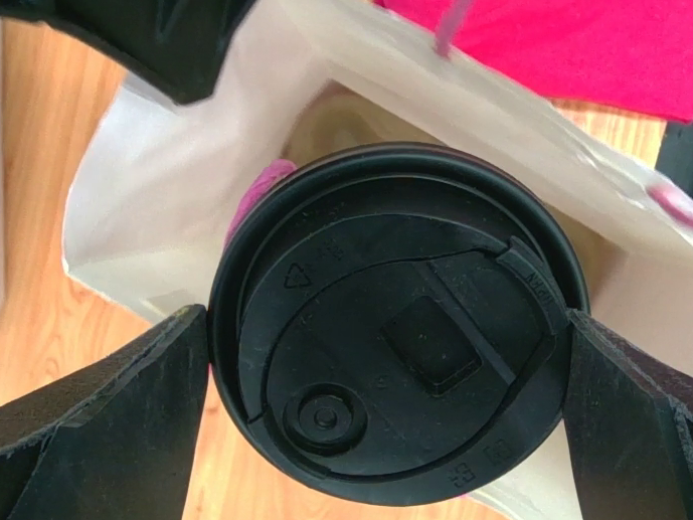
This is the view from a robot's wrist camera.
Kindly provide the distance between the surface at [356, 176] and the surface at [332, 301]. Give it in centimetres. I'd say 2.6 centimetres.
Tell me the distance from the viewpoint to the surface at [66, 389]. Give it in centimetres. I'd say 9.9 centimetres.
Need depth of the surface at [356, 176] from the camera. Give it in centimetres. Looks like 13.4 centimetres.
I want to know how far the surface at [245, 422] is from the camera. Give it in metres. I'd estimate 0.145 metres.
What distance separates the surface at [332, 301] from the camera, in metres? Depth: 0.133 metres.
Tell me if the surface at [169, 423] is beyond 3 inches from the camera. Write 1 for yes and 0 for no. 1
